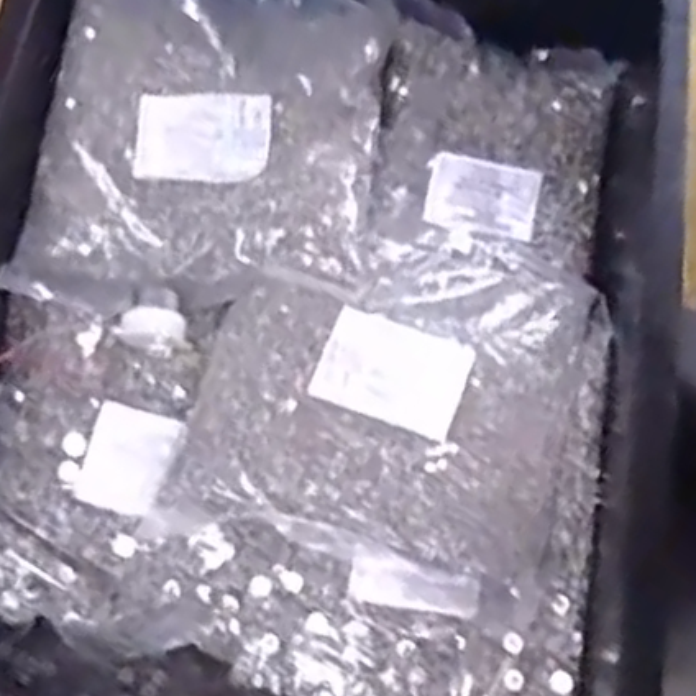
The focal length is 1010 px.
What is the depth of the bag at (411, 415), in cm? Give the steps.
Edges: (204, 371), (562, 473)
Real span ≈ 18.6 cm
Span in pixels = √((562 - 204)² + (473 - 371)²) = 372 px
Depth = focal length × real span / span in pixels = 1010 × 18.6 / 372 = 50.5 cm
